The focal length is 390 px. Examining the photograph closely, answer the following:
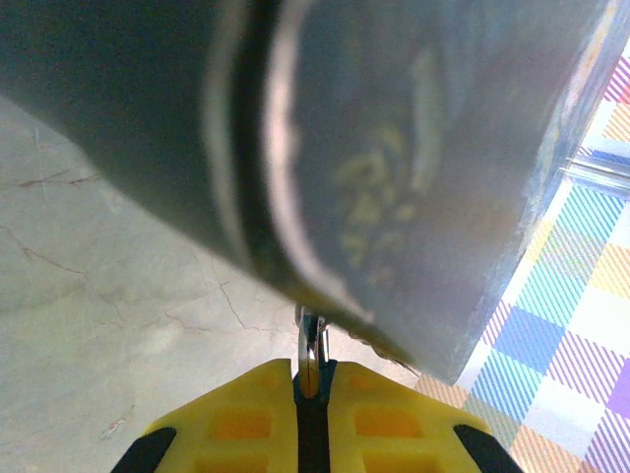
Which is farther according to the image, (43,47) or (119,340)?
(119,340)

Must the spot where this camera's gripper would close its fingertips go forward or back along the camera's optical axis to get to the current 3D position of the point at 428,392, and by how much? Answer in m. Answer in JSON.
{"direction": "forward", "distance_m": 0.596}

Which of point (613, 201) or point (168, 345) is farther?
point (613, 201)

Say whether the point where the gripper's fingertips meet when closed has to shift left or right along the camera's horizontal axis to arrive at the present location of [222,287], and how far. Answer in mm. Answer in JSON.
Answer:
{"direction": "left", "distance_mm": 30}

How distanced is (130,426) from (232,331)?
0.045m

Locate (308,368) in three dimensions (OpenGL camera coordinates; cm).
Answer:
(0.0, -2.7, -8.1)

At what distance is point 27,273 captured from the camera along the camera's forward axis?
0.259 feet

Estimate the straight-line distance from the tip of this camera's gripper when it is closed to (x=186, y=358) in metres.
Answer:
0.058

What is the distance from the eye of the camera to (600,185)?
704mm

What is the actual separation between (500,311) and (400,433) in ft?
2.353

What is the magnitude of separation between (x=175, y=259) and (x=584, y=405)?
73.3 cm

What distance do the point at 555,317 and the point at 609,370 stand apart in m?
0.104

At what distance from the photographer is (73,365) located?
0.097 m

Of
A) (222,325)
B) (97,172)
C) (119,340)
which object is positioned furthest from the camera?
(222,325)

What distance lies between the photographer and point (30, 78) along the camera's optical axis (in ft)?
0.216

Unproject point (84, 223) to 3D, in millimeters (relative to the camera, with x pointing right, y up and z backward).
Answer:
(-50, 3, -84)

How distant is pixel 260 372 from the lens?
0.084m

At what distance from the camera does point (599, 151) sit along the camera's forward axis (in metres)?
0.682

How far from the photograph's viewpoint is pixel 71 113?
7.3 cm

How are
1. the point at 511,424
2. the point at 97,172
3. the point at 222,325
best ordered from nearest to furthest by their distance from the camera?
the point at 97,172 → the point at 222,325 → the point at 511,424

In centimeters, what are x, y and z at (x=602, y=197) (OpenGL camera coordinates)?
(54.6, 7.5, -71.0)

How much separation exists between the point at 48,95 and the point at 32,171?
1.5 cm

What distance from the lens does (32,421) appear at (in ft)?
0.308

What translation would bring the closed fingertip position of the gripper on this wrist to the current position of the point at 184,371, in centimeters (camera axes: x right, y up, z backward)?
(-4.4, -1.1, -4.1)

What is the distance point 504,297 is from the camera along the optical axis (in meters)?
0.705

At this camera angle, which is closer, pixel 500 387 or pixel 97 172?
pixel 97 172

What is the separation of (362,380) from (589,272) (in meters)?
0.765
